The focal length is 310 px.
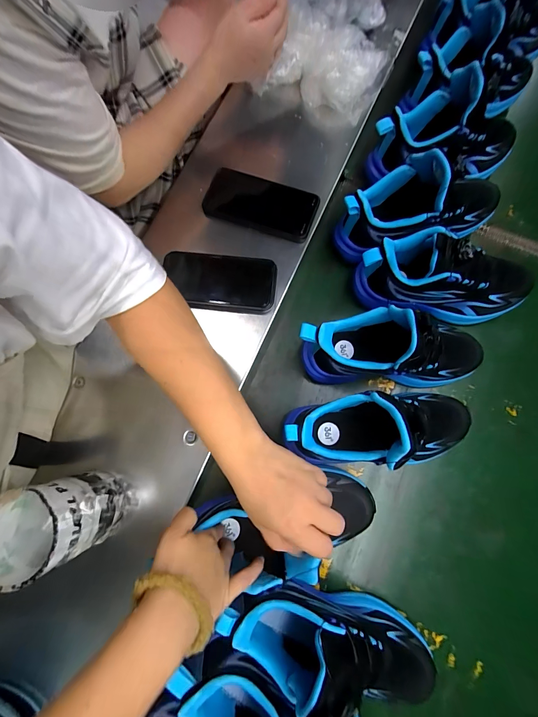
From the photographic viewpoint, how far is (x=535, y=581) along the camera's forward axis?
15.32 inches

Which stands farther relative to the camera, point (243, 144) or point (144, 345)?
point (243, 144)

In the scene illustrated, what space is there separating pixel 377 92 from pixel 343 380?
1.604 feet

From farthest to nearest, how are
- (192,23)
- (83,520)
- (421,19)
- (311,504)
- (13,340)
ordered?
(421,19)
(192,23)
(83,520)
(311,504)
(13,340)

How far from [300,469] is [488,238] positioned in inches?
17.93

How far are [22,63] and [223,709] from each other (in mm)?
626

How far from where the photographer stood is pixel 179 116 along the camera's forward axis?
442 millimetres

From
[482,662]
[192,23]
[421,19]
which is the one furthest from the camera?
[421,19]

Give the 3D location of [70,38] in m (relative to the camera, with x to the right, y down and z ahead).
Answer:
(-0.169, -0.272, 0.266)

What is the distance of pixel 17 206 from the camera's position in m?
0.176

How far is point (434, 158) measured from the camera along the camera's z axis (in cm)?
36.0

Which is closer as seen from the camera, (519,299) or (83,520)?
(83,520)

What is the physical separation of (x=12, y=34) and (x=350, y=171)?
1.427ft

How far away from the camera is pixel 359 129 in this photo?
0.517 m

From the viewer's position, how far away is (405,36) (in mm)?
550

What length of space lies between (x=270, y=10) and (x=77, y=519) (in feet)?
2.077

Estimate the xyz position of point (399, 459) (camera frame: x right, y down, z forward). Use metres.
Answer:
(0.120, 0.093, 0.287)

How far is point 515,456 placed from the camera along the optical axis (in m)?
0.417

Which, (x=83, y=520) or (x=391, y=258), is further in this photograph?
(x=391, y=258)

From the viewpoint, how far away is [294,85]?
518 millimetres

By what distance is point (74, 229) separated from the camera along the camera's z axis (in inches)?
8.19

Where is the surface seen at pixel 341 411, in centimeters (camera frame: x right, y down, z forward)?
(9.1, 6.6, 39.2)

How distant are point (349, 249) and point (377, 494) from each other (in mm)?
340
